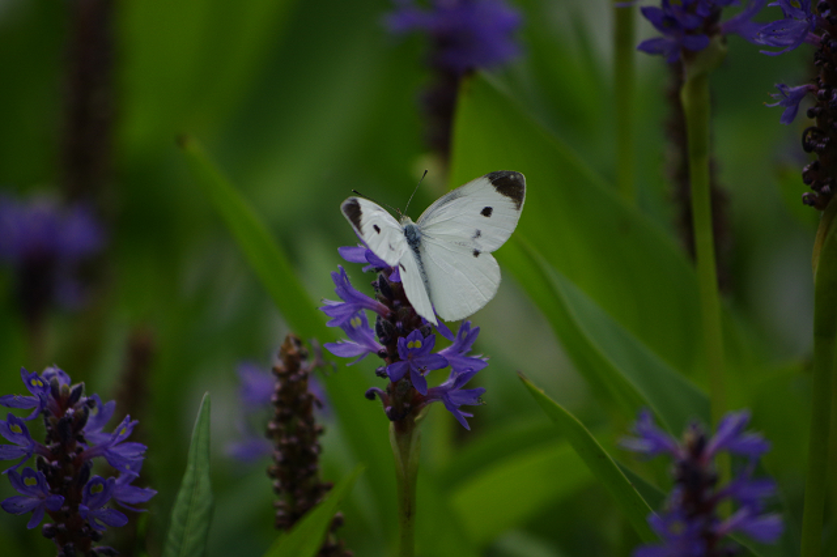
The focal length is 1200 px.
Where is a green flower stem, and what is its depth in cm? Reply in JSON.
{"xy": [704, 236], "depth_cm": 30.5}
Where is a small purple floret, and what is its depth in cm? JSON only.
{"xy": [348, 302], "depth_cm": 26.2}
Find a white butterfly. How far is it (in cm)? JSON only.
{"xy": [446, 243], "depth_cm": 29.6}
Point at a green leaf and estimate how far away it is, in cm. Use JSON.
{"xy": [304, 324], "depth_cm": 33.4}
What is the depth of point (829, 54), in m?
0.27
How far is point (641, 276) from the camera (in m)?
0.36
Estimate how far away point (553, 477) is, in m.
0.35
